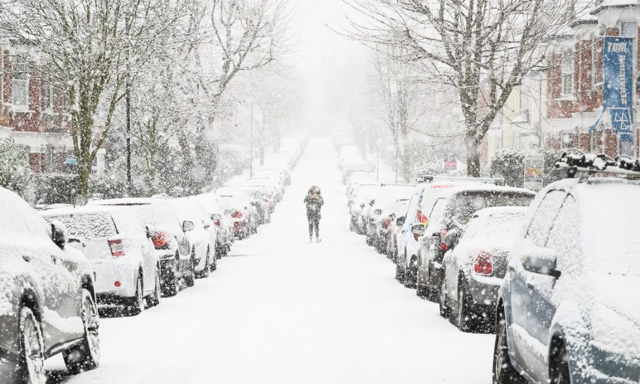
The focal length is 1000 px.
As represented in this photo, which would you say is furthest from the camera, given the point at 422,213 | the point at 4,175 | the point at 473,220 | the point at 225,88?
the point at 225,88

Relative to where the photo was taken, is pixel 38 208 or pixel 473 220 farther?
pixel 38 208

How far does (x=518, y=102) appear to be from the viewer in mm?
53438

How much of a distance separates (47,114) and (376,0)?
932 inches

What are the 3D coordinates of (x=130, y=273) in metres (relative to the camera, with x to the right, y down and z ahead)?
(-2.62, 1.13, 13.88)

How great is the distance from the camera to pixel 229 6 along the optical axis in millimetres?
45812

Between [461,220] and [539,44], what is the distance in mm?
13719

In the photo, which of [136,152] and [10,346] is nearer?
[10,346]

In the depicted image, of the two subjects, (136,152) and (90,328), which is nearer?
(90,328)

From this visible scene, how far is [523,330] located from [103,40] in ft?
64.6

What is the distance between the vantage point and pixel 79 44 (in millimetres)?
24859

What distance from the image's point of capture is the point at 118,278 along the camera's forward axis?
1377 centimetres

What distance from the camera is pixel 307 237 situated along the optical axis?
35969 mm

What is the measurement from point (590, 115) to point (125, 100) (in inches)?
676

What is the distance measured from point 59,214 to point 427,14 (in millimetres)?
12922

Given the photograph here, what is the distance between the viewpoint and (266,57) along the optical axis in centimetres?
4959

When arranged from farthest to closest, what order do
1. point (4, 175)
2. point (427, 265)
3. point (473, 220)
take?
point (4, 175)
point (427, 265)
point (473, 220)

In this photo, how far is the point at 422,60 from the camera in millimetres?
26953

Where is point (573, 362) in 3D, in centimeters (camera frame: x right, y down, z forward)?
(146, 98, 576)

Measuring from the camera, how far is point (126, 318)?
46.7 feet

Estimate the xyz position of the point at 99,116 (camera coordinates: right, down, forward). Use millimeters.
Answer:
(-9040, -3099, 41094)

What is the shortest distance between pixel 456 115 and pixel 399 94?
4.60 m

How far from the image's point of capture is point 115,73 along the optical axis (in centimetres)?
2620
